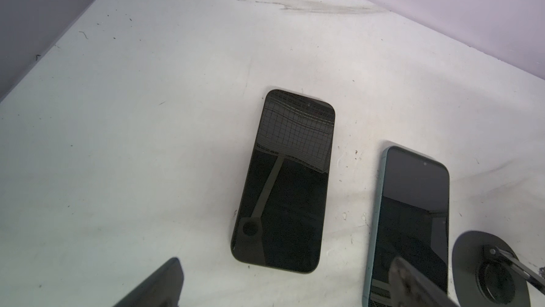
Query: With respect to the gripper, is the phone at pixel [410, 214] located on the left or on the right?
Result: right
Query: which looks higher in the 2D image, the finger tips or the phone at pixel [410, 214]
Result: The phone at pixel [410, 214].
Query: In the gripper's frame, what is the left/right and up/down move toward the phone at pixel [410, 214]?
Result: Right: 118 mm, down: 48 mm.
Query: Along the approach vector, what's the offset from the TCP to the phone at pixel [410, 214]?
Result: Roughly 88 mm.
